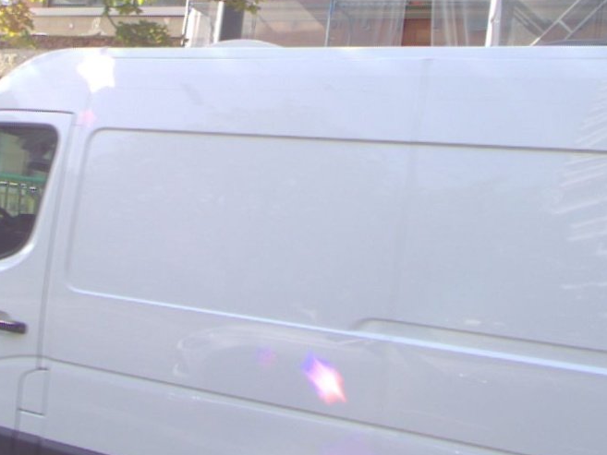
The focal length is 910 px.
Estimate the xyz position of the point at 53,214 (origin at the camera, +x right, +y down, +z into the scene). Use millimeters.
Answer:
(-1114, -54, 3928)

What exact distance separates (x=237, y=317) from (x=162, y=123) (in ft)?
2.89

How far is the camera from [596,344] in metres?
3.14

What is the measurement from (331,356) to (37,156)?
163cm

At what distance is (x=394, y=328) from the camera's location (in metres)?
3.38

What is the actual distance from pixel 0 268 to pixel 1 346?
344 mm

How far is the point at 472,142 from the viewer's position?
3.35m

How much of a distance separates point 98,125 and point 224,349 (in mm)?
1124

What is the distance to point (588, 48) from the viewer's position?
3.33m

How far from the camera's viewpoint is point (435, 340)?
331 centimetres

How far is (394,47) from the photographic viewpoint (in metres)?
3.53

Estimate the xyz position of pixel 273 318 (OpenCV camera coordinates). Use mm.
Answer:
(-126, 342, 3528)

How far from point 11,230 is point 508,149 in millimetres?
2171

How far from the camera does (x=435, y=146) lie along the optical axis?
3.43 meters

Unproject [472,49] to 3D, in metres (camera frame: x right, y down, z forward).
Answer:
(0.60, -0.62, 3.46)

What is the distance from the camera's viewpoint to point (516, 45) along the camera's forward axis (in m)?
3.38

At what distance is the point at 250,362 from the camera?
3517 mm

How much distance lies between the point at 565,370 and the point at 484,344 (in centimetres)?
27
